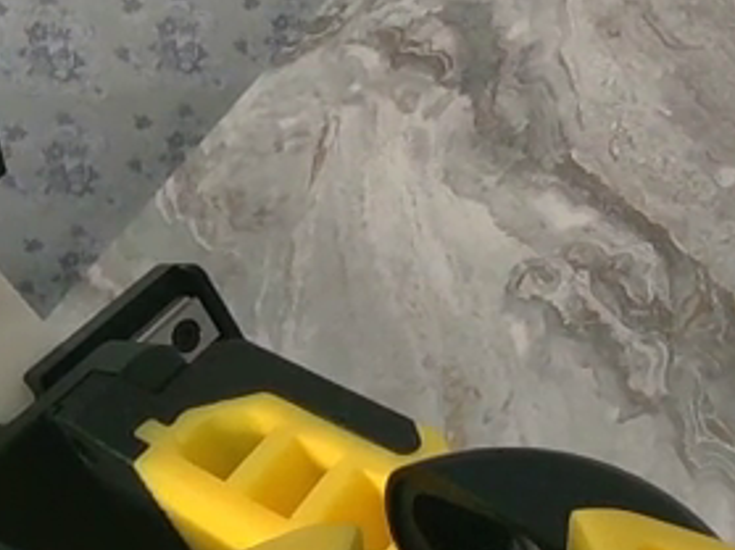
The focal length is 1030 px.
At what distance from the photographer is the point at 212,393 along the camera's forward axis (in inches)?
6.04

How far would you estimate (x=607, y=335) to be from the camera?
1.424 feet

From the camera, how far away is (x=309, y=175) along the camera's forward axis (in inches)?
24.23

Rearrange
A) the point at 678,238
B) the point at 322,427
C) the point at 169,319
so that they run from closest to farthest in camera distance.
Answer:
the point at 322,427
the point at 169,319
the point at 678,238

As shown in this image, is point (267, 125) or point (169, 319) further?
point (267, 125)

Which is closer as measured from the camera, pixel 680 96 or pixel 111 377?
pixel 111 377

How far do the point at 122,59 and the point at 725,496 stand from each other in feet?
1.65

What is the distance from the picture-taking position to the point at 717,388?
1.287 feet

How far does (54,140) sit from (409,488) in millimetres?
647

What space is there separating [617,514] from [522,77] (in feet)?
1.55

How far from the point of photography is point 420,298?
1.676ft

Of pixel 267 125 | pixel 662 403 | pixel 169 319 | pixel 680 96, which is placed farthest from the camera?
pixel 267 125

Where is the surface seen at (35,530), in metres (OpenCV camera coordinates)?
(-0.048, 0.037, 0.160)

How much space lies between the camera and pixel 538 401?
1.444 feet

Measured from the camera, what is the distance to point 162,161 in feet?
2.49

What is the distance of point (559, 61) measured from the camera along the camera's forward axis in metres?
0.53

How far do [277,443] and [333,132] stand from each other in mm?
491

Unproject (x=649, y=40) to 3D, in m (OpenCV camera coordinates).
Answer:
(0.141, -0.117, 0.498)

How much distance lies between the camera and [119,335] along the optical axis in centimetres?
18.4

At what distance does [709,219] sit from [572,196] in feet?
0.24

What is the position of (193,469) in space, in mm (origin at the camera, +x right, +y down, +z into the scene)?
(-23, 25, 142)

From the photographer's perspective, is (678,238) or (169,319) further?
(678,238)

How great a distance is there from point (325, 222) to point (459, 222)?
9.5cm
